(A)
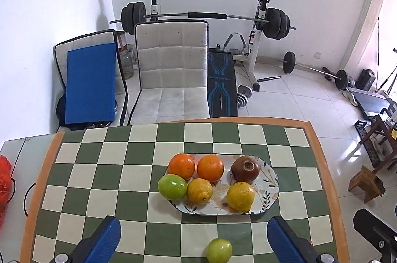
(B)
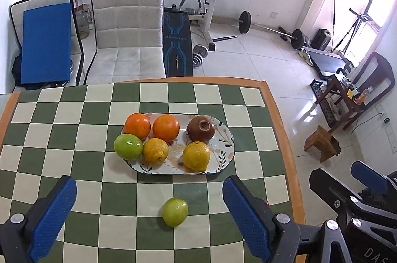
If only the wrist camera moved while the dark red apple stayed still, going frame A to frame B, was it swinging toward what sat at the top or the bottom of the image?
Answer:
the bottom
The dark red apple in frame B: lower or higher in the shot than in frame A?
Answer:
higher
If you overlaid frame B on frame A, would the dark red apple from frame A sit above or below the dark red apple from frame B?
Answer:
below
